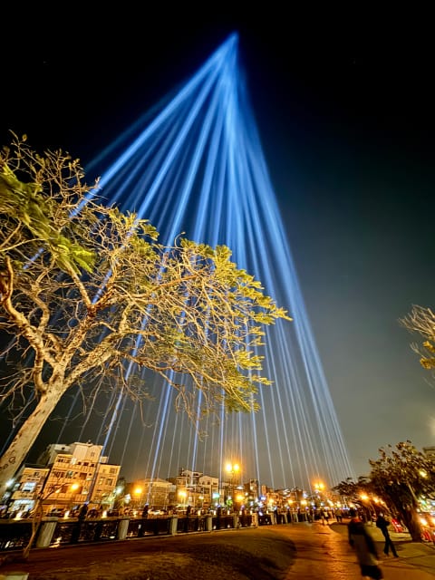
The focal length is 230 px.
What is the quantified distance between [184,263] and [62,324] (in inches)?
201

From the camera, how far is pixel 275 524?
83.7 feet

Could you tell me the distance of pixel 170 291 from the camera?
7.45 m

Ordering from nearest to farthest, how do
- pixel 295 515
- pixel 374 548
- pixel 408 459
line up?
pixel 374 548
pixel 408 459
pixel 295 515

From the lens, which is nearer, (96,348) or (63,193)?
(63,193)

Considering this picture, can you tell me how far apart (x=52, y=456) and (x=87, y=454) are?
9.00 meters

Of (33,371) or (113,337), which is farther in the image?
(113,337)

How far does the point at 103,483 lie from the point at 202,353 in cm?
7383

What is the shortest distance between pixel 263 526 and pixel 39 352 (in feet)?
92.3

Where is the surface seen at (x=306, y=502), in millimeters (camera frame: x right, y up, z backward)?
(30034, -71502, -78125)

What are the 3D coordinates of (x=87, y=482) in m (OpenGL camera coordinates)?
(-30.94, -45.82, -55.25)

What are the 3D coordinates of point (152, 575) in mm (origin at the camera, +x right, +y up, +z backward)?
(-1613, -7096, -5781)

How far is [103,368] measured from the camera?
26.6 ft

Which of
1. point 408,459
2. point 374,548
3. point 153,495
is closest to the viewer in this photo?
point 374,548

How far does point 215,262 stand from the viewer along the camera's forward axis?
22.5 ft

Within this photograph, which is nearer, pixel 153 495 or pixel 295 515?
pixel 295 515

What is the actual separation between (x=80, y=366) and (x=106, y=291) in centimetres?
235

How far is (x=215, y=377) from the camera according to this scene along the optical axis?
26.2ft

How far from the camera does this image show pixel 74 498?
4909 cm

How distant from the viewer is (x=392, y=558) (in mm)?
9367

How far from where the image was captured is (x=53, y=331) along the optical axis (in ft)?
25.1

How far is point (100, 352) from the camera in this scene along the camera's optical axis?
724cm

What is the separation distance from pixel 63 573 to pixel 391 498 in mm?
22146
